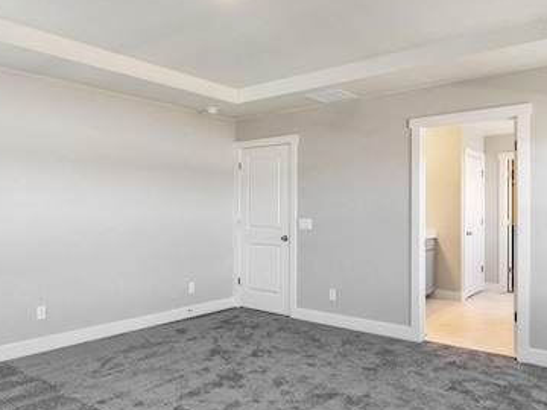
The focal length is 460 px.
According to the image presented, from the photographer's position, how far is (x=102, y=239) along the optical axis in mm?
4606

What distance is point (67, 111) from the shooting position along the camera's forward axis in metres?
4.38

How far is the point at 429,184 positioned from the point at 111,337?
4899 millimetres

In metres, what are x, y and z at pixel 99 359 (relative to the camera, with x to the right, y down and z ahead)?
(-1.48, 1.32, 3.82)

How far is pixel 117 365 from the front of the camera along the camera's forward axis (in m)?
3.66

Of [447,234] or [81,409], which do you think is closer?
[81,409]

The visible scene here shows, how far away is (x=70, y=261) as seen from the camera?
433 cm

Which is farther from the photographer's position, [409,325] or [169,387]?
[409,325]

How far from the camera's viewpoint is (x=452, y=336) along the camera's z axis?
4607 millimetres

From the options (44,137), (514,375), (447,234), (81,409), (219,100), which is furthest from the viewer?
(447,234)

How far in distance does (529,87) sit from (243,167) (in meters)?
3.28

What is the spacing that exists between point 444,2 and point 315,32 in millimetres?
921

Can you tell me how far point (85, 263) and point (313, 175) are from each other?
2.61m

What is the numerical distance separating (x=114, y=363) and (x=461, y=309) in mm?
4381

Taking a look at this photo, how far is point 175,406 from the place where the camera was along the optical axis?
2.87 m

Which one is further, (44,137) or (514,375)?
(44,137)

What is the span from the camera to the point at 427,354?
157 inches

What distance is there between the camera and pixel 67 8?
124 inches

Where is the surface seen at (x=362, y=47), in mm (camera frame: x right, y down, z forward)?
(720, -1269, 3852)

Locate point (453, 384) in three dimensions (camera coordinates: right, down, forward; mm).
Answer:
(1306, 1311, 3271)

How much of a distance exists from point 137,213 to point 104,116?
104 cm

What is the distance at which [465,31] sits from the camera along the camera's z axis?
349 centimetres

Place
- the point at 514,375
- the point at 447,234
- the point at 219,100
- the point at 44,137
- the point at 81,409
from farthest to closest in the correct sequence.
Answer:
the point at 447,234
the point at 219,100
the point at 44,137
the point at 514,375
the point at 81,409
